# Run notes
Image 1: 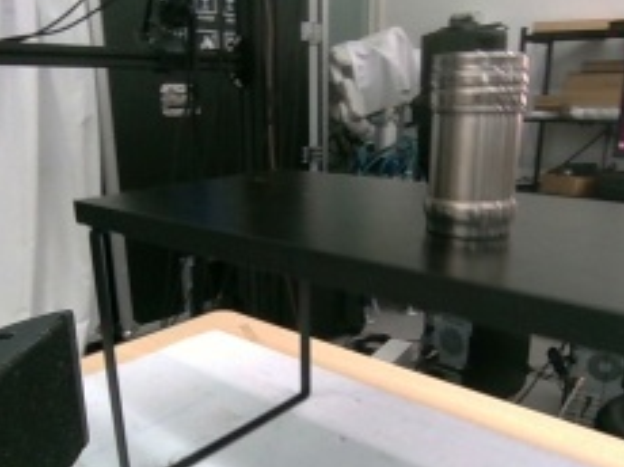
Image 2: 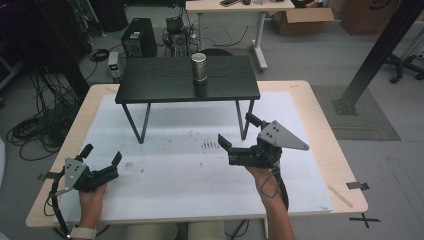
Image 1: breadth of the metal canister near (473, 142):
3.7 cm.
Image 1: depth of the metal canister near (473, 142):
25.4 cm.
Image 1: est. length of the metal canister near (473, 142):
7.7 cm.
